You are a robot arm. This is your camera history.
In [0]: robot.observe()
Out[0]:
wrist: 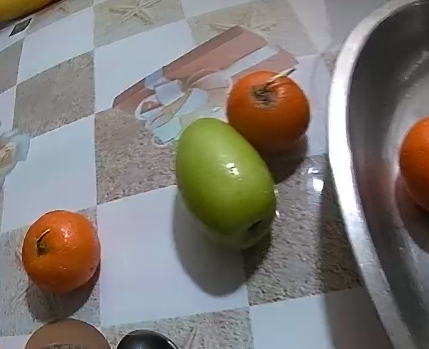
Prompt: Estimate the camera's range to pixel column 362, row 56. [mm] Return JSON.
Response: {"value_mm": 146}

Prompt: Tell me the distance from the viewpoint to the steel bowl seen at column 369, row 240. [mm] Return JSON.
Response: {"value_mm": 108}

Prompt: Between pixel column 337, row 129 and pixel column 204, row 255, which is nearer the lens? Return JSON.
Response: {"value": "pixel column 337, row 129"}

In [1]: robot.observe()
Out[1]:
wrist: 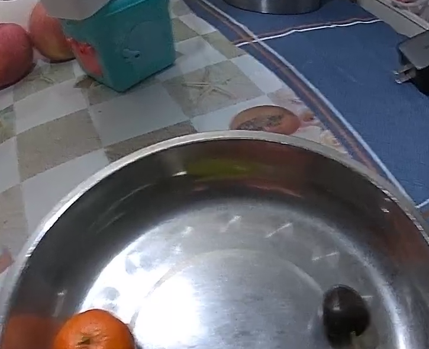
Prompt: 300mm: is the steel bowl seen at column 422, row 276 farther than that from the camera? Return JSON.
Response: {"value": false}

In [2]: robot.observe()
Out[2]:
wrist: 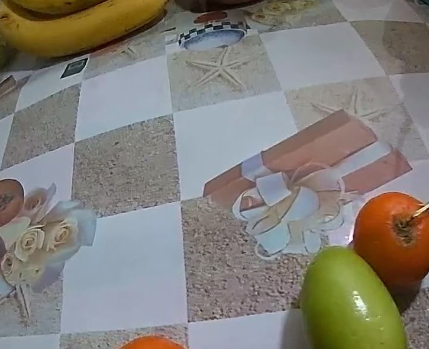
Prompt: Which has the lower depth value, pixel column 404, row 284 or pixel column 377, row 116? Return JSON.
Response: {"value": "pixel column 404, row 284"}

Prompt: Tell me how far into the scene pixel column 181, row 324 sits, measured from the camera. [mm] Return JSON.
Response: {"value_mm": 144}

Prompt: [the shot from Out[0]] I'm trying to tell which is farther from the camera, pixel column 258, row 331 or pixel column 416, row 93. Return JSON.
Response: {"value": "pixel column 416, row 93"}

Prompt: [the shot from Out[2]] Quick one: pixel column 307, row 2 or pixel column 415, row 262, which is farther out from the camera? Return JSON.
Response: {"value": "pixel column 307, row 2"}

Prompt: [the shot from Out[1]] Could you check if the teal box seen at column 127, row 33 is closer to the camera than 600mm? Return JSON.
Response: {"value": true}

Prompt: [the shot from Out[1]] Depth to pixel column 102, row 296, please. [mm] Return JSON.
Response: {"value_mm": 179}

